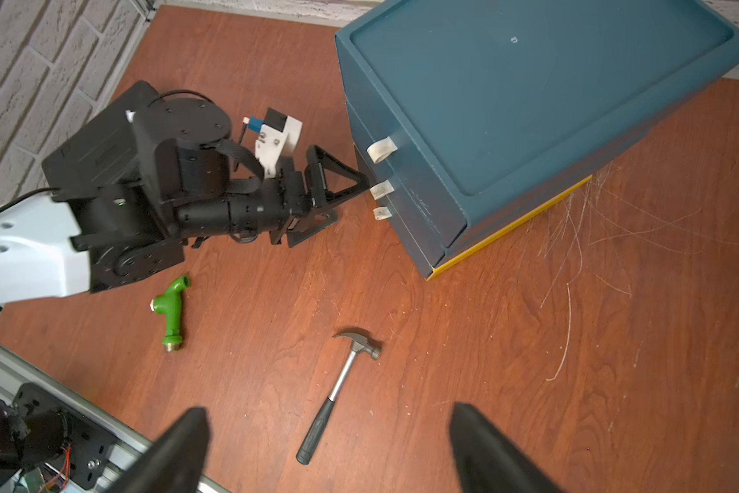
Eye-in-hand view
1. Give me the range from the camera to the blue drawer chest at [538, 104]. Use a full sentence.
The blue drawer chest at [538, 104] has a depth from the camera of 19.7 centimetres.
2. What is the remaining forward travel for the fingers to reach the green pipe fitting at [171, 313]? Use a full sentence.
Depth-wise, along the approach, the green pipe fitting at [171, 313] lies in front of the fingers by 29.5 centimetres.
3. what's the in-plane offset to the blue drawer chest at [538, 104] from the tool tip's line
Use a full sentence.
Lining up the fingers on the blue drawer chest at [538, 104] means moving them 13.8 centimetres right and 8.5 centimetres up.
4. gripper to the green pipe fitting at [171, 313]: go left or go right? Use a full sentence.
Horizontally, the green pipe fitting at [171, 313] is offset from the gripper to the left.
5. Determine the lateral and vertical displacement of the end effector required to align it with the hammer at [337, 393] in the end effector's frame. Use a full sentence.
Aligning the claw with the hammer at [337, 393] in gripper coordinates takes 0.6 centimetres right and 23.2 centimetres down.
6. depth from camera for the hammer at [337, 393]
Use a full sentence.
In this image, the depth of the hammer at [337, 393] is roughly 38.3 centimetres.
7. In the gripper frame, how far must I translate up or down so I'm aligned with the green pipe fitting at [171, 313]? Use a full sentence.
For the arm to point straight at the green pipe fitting at [171, 313], its up/down shift in gripper coordinates is 18.0 centimetres down.
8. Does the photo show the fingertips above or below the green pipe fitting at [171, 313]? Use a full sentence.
In the photo, the fingertips are below the green pipe fitting at [171, 313].
